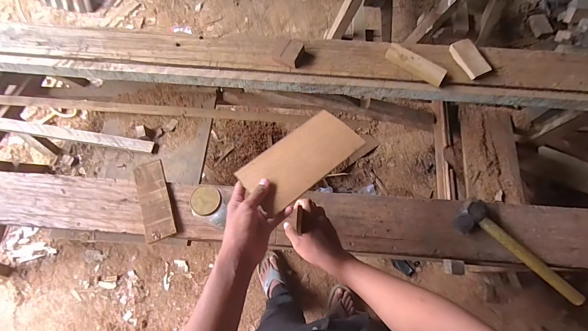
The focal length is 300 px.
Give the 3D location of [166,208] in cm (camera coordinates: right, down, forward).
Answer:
(-31.9, 10.7, 74.6)

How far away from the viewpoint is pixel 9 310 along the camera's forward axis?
4.234 ft

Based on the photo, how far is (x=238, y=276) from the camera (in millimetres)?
420

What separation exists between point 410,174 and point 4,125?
5.422 feet

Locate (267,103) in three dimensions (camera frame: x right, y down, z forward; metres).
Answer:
(-0.106, -0.244, 1.168)

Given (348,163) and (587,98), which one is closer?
(587,98)

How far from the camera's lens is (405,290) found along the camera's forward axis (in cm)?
43.0

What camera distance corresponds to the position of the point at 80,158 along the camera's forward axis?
1509 millimetres

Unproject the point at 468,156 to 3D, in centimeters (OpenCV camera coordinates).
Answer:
(60.1, -3.1, 102.4)

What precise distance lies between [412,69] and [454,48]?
133mm

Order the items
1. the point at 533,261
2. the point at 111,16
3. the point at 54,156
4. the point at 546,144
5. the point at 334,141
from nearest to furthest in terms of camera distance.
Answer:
the point at 334,141, the point at 533,261, the point at 546,144, the point at 54,156, the point at 111,16

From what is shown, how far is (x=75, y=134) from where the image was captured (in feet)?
3.467

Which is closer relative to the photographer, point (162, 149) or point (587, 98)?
point (587, 98)

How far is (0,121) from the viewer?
106.6 centimetres

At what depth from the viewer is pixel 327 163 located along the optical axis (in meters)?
0.519

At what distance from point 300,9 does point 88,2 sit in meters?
1.214

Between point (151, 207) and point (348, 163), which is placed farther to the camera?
point (348, 163)

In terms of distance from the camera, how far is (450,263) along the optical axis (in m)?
0.909

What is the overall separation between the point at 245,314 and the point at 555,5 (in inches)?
82.67

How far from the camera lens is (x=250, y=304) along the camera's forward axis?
1.313 m

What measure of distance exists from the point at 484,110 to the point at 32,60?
153.7 cm

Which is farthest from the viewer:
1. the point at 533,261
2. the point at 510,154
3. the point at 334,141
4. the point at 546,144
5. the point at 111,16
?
the point at 111,16

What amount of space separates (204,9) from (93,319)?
65.70 inches
